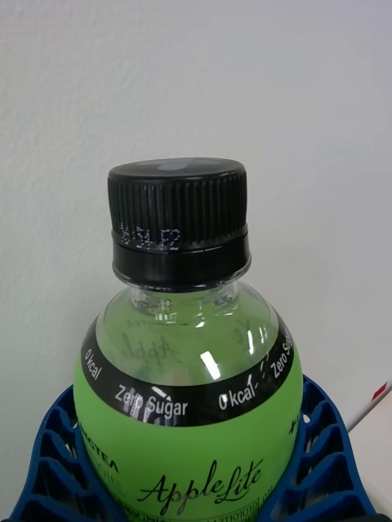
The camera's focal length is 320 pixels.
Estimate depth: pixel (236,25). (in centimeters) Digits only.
16.8
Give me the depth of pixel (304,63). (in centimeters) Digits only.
20.0
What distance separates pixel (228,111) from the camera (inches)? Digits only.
7.1
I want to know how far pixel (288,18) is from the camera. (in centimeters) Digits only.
18.5
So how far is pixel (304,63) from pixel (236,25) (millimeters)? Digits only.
56
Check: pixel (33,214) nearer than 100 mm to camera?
No
